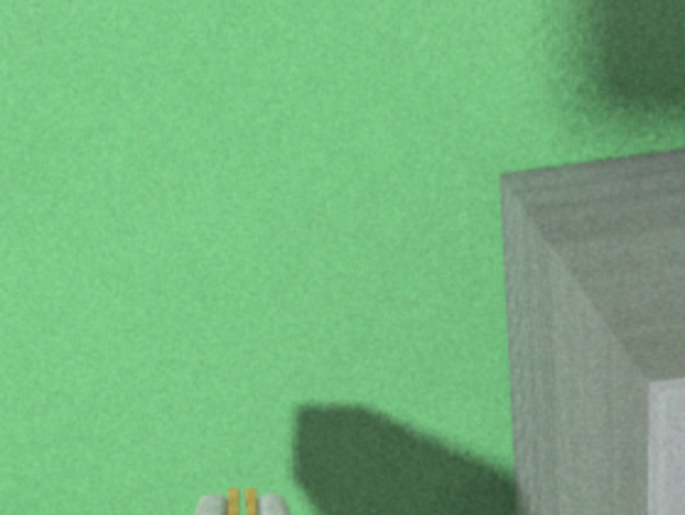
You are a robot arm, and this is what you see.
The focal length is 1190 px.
What distance separates pixel 398,187 from the camera? (Unit: centimetres) Roughly is fine. -> 13 centimetres
I want to know how far pixel 182,96 is from the camera. (Unit: centimetres) Roughly is fine. -> 12 centimetres
depth of pixel 84,204
(Unit: centimetres) Roughly is fine. -> 12 centimetres
how far between pixel 13,40 and pixel 182,96
(Unit: centimetres) Roughly is fine. -> 2 centimetres
Any idea how far pixel 84,204 is from pixel 398,187? (Unit: centimetres) Roughly is fine. -> 3 centimetres
Distance of pixel 170,145 from the lens? (Unit: centimetres) Roughly is fine. -> 12 centimetres
